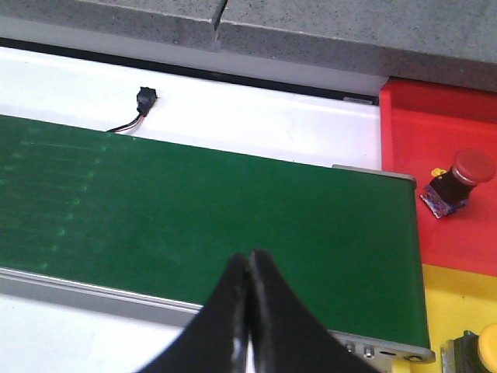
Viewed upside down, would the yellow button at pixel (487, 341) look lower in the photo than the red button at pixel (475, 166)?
No.
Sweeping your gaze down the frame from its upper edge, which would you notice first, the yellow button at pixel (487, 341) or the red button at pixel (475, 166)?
The red button.
